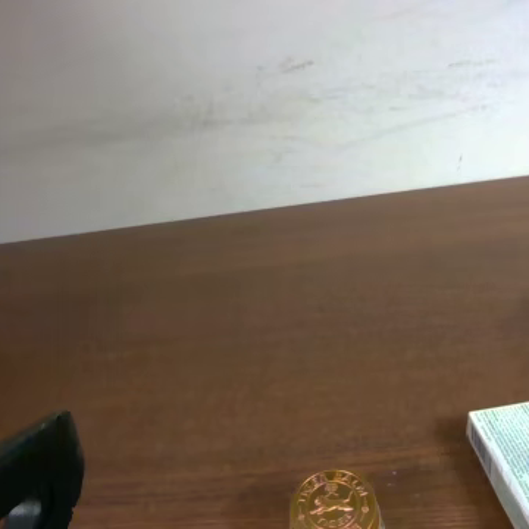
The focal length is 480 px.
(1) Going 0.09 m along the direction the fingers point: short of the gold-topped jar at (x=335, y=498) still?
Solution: No
